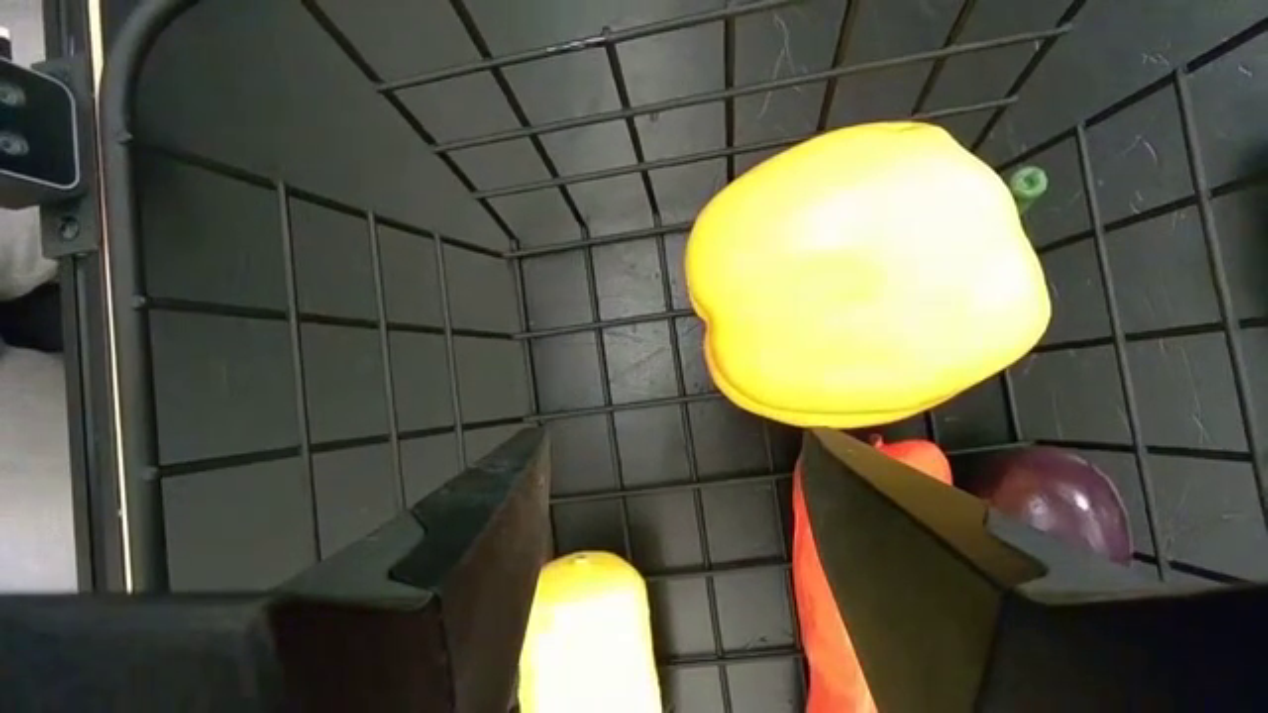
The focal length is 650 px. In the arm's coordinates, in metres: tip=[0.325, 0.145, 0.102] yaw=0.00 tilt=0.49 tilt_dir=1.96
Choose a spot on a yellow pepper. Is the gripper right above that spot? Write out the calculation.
Yellow pepper: at (868, 268)
Spot straight below the gripper: (727, 436)
Error right in the picture ~ 0.034 m
Error up in the picture ~ 0.039 m
Picture right, in the arm's axes = (cos(yaw), sin(yaw)) = (cos(0.00), sin(0.00)) = (1.000, 0.000)
Picture up, in the arm's axes = (-sin(yaw), cos(yaw)) = (0.000, 1.000)
Move = error right * picture right + error up * picture up = 0.034 * (1.000, 0.000) + 0.039 * (0.000, 1.000) = (0.034, 0.039) m
Goal = tip + move = (0.325, 0.145) + (0.034, 0.039) = (0.359, 0.184) m
Length of the move = sqrt(0.034**2 + 0.039**2) = 0.052 m
Lined up (within 0.02 m)? 0.052 >= 0.02, so no
